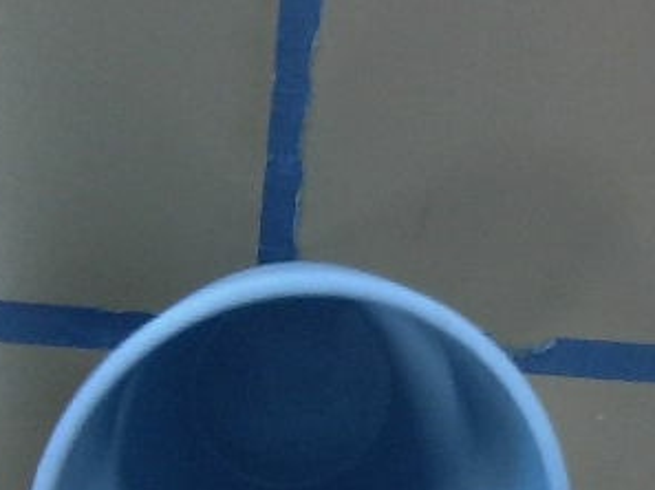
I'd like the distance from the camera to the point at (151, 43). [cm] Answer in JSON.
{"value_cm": 24.3}
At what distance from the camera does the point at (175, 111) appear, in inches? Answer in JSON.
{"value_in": 9.6}
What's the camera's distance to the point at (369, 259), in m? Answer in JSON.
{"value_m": 0.249}
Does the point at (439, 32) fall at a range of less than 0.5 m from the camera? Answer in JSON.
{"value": true}
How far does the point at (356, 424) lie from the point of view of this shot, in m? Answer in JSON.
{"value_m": 0.251}
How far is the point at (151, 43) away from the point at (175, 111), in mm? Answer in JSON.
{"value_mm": 17}
